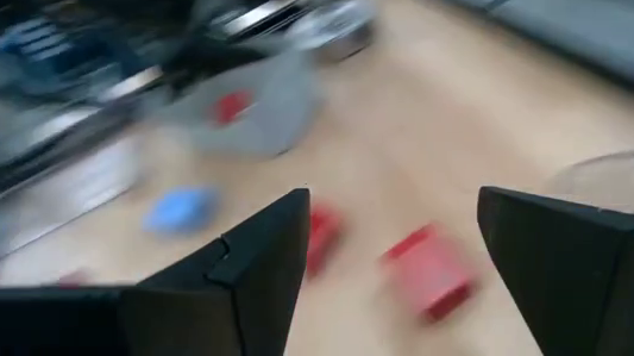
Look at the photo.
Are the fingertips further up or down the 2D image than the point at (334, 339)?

The fingertips are further up in the 2D image.

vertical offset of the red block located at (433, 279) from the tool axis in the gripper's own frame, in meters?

The TCP, moving up or down in gripper coordinates to center on the red block located at (433, 279), needs to go 0.131 meters down.

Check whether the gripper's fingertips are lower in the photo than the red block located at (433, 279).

No.

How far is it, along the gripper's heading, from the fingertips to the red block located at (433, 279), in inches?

The red block located at (433, 279) is 4.9 inches ahead.

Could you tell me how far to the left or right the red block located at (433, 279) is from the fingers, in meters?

Estimate: 0.039 meters to the right.

